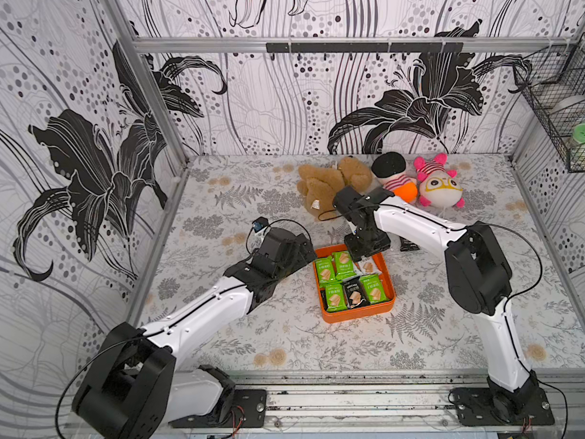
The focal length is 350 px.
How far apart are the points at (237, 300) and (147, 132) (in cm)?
72.1
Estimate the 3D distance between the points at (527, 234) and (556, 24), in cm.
57.7
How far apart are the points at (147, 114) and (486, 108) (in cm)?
106.0
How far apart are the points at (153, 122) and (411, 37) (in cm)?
81.0
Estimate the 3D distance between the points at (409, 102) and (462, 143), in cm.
27.3
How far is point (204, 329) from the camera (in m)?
0.511
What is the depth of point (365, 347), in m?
0.840
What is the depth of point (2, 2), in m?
0.583
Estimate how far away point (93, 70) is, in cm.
81.4
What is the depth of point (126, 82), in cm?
95.0
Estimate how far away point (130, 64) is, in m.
0.954
